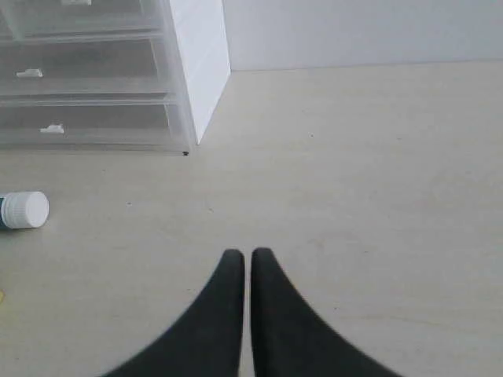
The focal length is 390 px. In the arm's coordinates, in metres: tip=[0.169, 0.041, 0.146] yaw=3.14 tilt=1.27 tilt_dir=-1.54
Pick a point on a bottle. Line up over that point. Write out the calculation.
Bottle: at (23, 210)
Going straight down, the gripper lands: below the image
Gap right in the image ≈ -0.227 m
Gap up in the image ≈ 0.199 m
Image right, in the arm's axes = (cos(yaw), sin(yaw)) = (cos(3.14), sin(3.14)) = (-1.000, 0.002)
Image up, in the arm's axes = (-sin(yaw), cos(yaw)) = (-0.002, -1.000)
Move = gap right × image right + gap up × image up = -0.227 × (-1.000, 0.002) + 0.199 × (-0.002, -1.000) = (0.227, -0.199) m
Target = tip + move = (0.169, 0.041) + (0.227, -0.199) = (0.396, -0.158) m
Distance to move = √(0.227² + (-0.199)²) = 0.302 m
Lined up already (within 0.02 m)? 0.302 ≥ 0.02, so no
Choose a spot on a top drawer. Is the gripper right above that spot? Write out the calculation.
Top drawer: at (37, 17)
Going straight down, the gripper lands: below the image
Gap right in the image ≈ -0.222 m
Gap up in the image ≈ 0.353 m
Image right, in the arm's axes = (cos(yaw), sin(yaw)) = (cos(3.14), sin(3.14)) = (-1.000, 0.002)
Image up, in the arm's axes = (-sin(yaw), cos(yaw)) = (-0.002, -1.000)
Move = gap right × image right + gap up × image up = -0.222 × (-1.000, 0.002) + 0.353 × (-0.002, -1.000) = (0.221, -0.353) m
Target = tip + move = (0.169, 0.041) + (0.221, -0.353) = (0.390, -0.312) m
Distance to move = √(0.221² + (-0.353)²) = 0.416 m
Lined up (within 0.02 m)? 0.416 ≥ 0.02, so no
